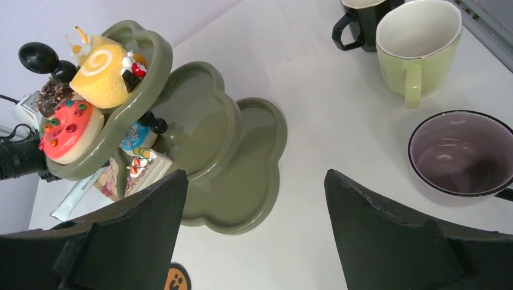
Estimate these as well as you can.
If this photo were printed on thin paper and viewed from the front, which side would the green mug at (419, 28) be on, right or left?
right
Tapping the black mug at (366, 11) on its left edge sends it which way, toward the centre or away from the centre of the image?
away from the centre
